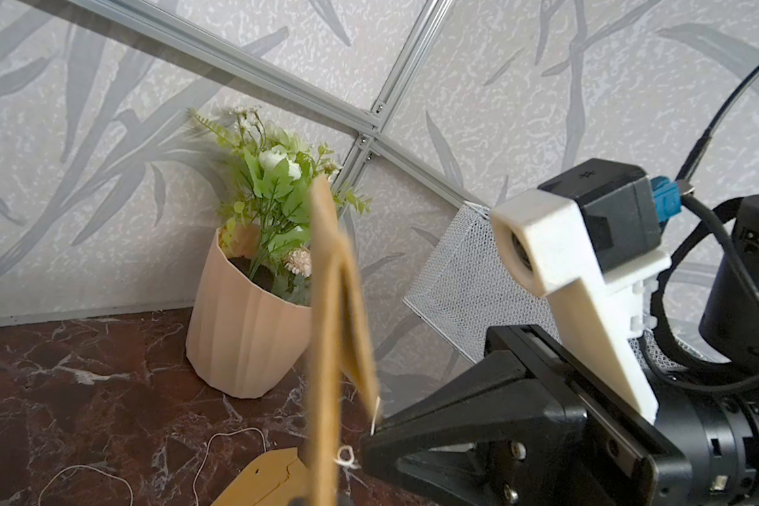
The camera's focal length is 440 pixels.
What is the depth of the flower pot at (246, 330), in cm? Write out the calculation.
Physical span ≈ 16.2 cm
Edges: (197, 295), (288, 370)
Span in the image = √((288 - 197)² + (370 - 295)²) = 118 px
Distance = focal length × physical span / span in the image = 440 × 16.2 / 118 = 60.4 cm
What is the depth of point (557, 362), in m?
0.197
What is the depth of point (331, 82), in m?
0.749
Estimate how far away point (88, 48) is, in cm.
47.9
